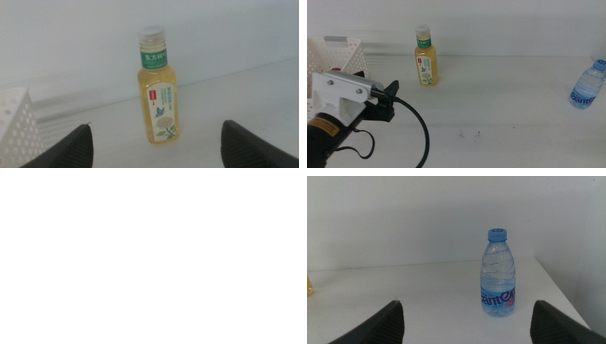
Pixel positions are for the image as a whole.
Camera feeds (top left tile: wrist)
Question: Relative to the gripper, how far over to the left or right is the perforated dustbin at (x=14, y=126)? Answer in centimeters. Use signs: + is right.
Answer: -18.5

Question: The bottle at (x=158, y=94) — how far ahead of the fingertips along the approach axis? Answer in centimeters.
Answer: 20.7

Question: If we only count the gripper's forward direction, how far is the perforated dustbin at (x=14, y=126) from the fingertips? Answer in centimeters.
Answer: 14.5

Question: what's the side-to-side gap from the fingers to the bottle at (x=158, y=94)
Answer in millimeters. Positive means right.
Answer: 10

